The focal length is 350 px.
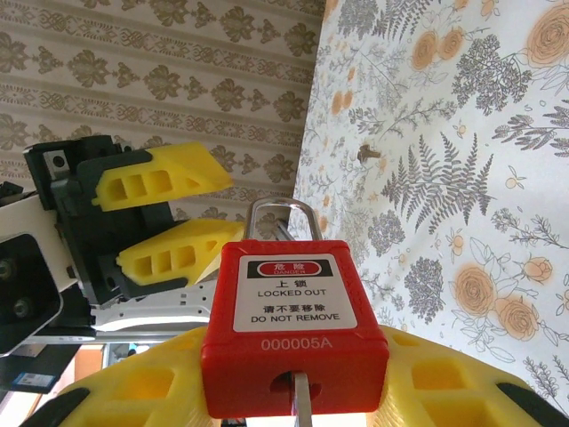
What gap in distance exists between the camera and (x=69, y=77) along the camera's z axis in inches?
25.86

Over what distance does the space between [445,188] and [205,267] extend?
0.806 feet

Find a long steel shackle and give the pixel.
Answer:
[312, 217]

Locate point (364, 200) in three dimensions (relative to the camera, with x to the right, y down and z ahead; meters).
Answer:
(0.104, -0.017, 0.464)

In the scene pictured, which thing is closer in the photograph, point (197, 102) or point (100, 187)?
point (100, 187)

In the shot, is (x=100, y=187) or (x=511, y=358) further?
(x=511, y=358)

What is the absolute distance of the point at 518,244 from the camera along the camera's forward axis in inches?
9.77

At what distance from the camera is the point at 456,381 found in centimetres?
6.4

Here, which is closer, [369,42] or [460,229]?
[460,229]

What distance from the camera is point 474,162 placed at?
29.3 centimetres

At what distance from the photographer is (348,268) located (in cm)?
9.4

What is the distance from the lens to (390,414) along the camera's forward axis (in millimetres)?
58

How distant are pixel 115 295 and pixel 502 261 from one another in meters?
0.27

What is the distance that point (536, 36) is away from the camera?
0.25 metres

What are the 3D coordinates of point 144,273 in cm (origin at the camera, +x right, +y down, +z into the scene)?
(-7.4, 3.1, 17.9)

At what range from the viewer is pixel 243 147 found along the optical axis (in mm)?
780

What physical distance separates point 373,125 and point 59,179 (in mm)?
376

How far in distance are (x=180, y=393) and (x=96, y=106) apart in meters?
0.76
